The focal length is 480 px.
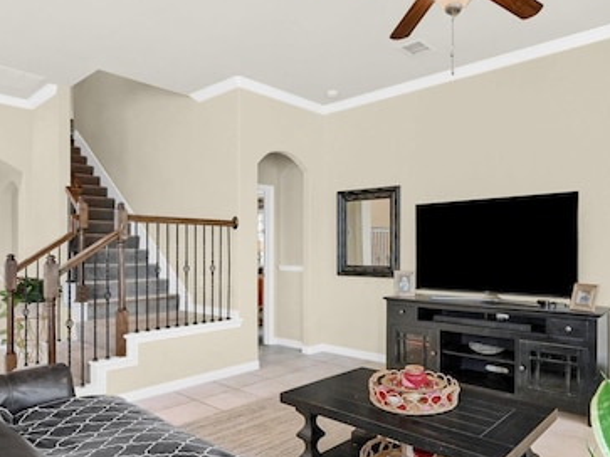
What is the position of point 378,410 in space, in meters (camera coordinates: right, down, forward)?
(0.34, 0.84, 2.12)

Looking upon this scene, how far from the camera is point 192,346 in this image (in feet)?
14.2

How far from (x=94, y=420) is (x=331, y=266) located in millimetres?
3581

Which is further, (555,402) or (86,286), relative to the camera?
(86,286)

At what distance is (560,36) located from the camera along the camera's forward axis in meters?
3.63

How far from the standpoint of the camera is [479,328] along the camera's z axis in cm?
365

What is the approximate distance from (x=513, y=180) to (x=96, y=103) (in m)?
5.80

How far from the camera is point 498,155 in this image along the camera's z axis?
411 cm

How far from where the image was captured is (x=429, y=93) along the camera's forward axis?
182 inches

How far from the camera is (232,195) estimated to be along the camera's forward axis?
484cm

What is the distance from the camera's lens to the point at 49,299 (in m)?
3.58

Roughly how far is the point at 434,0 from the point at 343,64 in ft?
7.13

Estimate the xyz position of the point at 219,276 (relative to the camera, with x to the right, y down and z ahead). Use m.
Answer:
(-0.84, 0.49, 4.90)

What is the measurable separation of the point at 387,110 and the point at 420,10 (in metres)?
2.47

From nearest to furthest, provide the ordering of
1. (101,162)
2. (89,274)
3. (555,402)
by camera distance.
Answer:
(555,402) → (89,274) → (101,162)

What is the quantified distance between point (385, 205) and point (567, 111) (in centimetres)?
190

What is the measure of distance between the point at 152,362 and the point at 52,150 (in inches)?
102

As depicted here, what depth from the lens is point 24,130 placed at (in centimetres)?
550

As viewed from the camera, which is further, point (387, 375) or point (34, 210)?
point (34, 210)

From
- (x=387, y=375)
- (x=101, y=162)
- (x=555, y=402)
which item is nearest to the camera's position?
(x=387, y=375)

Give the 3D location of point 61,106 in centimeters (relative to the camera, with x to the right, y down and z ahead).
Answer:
(-242, -121, 513)

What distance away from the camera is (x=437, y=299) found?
13.2 feet
